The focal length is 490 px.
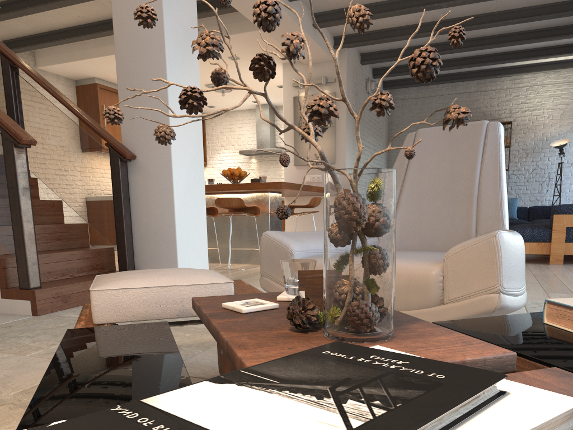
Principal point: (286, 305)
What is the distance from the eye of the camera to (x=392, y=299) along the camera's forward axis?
2.63ft

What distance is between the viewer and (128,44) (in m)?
3.55

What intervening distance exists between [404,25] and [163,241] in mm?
4993

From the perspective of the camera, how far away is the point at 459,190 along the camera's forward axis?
2201 mm

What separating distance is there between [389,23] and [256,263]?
3.72 meters

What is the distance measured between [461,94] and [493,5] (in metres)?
3.68

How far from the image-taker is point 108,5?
5.78 meters

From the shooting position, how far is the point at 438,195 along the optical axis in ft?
7.42

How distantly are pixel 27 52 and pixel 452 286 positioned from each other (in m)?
8.06

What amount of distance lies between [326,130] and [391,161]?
3387 mm

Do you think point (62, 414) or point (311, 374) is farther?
point (62, 414)

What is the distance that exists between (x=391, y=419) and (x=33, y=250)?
3.15 metres

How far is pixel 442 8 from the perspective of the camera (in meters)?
6.02

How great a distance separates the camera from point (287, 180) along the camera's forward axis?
7.65 meters

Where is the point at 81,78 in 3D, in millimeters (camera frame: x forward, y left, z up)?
(7974, 3343, 3723)

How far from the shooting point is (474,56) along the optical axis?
7.88 meters

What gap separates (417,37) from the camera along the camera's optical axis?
6585 millimetres

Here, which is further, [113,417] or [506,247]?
[506,247]

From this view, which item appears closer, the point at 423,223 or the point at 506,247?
the point at 506,247

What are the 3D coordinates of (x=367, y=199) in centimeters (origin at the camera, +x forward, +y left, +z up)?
(74, -12, 16)

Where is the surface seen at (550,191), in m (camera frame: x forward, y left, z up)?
(9.23, -5.00, 2.16)

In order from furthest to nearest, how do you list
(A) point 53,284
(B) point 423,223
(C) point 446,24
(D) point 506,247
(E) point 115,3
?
(C) point 446,24 → (E) point 115,3 → (A) point 53,284 → (B) point 423,223 → (D) point 506,247

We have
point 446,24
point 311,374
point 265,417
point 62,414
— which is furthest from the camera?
point 446,24
